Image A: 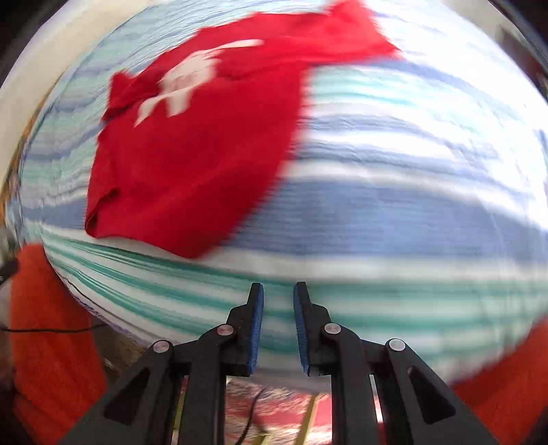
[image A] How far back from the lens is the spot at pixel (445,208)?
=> about 10.4 centimetres
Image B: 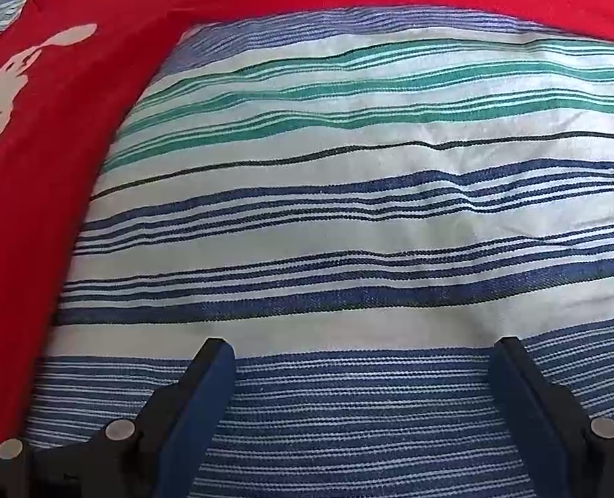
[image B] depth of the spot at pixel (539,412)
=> about 7.3 centimetres
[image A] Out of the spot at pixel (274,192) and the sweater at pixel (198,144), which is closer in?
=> the spot at pixel (274,192)
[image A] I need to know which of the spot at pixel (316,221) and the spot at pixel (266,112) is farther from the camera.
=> the spot at pixel (266,112)
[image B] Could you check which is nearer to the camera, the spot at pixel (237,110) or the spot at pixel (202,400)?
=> the spot at pixel (202,400)
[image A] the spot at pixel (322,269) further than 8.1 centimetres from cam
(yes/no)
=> yes
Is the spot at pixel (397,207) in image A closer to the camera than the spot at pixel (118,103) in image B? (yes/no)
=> yes
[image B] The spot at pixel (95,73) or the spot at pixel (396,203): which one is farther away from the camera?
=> the spot at pixel (95,73)
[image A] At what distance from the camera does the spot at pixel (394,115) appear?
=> about 13.0 centimetres
